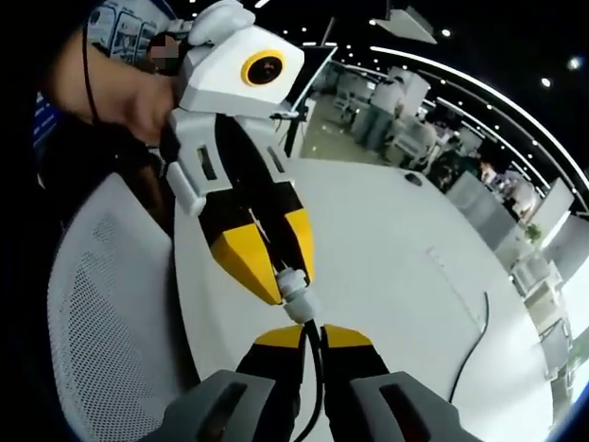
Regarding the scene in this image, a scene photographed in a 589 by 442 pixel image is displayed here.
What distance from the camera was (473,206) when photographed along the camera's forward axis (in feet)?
2.411

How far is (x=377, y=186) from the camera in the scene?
0.651 m

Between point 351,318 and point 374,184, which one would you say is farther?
point 374,184

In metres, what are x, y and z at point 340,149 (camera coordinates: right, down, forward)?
(0.695, -1.104, 2.863)

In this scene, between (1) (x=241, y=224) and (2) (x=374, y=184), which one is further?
(2) (x=374, y=184)

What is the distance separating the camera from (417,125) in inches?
87.67

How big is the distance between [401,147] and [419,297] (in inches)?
110.07

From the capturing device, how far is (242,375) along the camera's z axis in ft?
0.172

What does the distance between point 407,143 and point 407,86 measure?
219.9cm

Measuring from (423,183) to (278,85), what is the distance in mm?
1026

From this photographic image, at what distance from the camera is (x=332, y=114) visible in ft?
13.025

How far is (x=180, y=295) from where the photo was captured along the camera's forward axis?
0.795 ft

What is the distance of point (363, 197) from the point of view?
1.861ft

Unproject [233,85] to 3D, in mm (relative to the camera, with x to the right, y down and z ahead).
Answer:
(-38, -83, 99)

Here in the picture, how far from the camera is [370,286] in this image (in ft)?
1.109

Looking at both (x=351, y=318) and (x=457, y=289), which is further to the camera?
(x=457, y=289)

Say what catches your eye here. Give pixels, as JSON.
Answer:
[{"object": "cable", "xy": [318, 374]}]

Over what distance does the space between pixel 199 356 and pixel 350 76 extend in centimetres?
551.0
